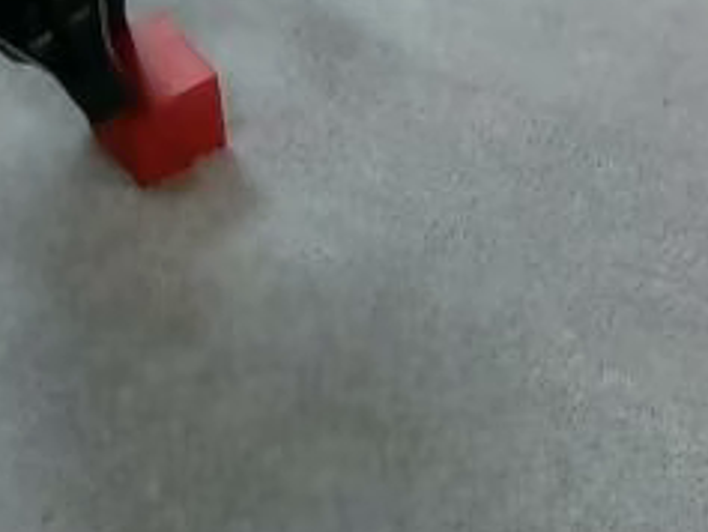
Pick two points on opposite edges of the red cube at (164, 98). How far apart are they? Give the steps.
Physical span ≈ 5.2 cm
Edge pixels: (104, 152), (206, 61)
Span in the image = √((206 − 104)² + (152 − 61)²) = 137 px
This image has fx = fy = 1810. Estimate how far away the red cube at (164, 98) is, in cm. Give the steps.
Distance = focal length × physical span / span in the image = 1810 × 5.2 / 137 = 68.7 cm
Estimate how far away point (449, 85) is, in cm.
71.0
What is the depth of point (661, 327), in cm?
61.4
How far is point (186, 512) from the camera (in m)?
0.587
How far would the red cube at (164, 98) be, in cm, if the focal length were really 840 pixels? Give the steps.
Distance = focal length × physical span / span in the image = 840 × 5.2 / 137 = 31.9 cm
